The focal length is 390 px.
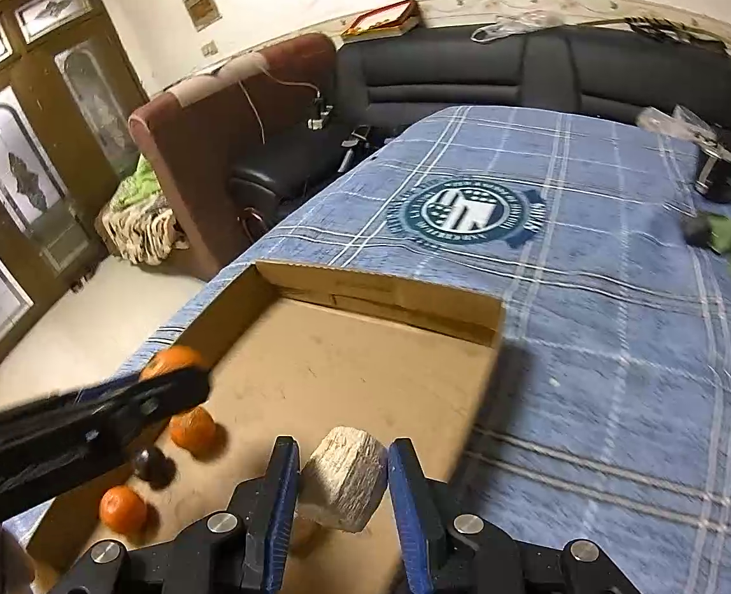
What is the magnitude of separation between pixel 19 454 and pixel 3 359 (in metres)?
3.464

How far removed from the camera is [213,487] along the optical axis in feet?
0.665

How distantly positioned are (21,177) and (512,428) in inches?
133.55

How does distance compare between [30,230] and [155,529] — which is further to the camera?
[30,230]

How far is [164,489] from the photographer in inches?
8.14

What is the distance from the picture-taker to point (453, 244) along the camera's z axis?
33.2cm

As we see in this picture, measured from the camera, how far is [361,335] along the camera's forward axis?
0.897 feet

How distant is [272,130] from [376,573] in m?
1.635

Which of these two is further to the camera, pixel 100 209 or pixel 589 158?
pixel 100 209

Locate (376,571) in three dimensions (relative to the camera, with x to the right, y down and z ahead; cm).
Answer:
(0.7, 12.9, 15.3)

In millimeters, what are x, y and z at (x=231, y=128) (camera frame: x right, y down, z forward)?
(-509, -679, 1378)

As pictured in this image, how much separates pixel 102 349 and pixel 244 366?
6.560 feet

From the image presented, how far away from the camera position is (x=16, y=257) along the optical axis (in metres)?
2.116

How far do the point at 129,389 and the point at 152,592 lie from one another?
3.28 inches

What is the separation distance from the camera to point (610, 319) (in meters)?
0.233

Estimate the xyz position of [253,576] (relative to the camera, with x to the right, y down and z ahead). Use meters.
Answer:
(-0.021, 0.054, 0.060)

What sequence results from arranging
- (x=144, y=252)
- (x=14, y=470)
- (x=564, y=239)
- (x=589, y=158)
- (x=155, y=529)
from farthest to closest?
(x=144, y=252), (x=589, y=158), (x=564, y=239), (x=155, y=529), (x=14, y=470)

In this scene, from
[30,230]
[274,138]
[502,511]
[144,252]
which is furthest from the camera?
[30,230]

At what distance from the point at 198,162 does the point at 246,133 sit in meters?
0.232

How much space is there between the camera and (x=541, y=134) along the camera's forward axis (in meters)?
0.471

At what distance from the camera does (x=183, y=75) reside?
94.04 inches

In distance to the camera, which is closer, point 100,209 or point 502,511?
point 502,511

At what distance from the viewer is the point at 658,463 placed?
15.4 cm
